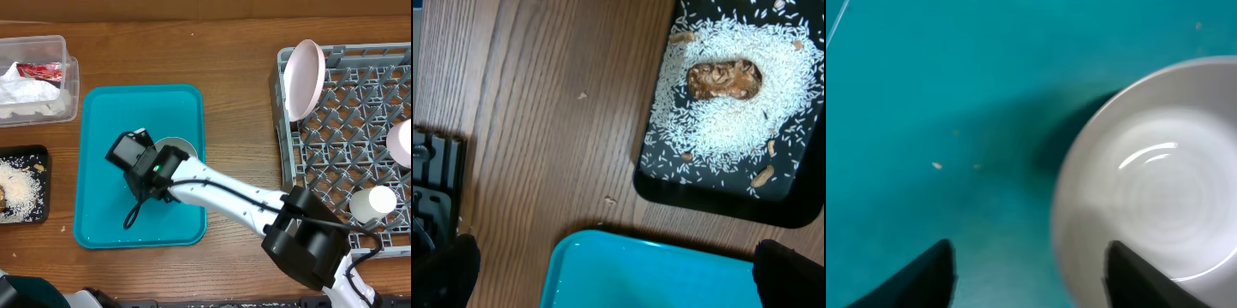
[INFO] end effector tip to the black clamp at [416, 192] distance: 285 mm.
